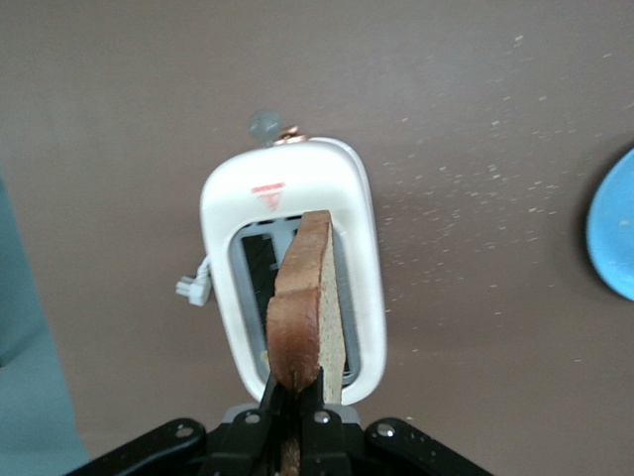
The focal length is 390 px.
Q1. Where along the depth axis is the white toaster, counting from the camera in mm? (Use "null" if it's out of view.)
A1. roughly 282mm

